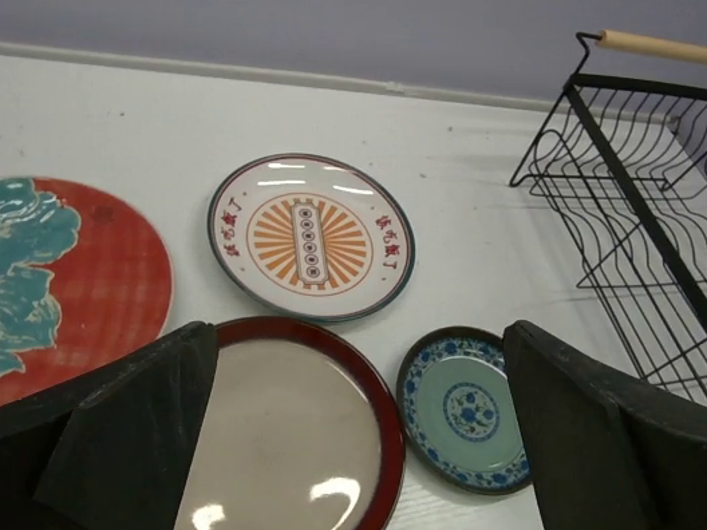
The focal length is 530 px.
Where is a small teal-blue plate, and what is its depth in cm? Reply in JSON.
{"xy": [454, 403], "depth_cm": 45.9}
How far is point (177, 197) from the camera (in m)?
0.494
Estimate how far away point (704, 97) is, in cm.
63.4
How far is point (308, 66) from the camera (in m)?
0.671
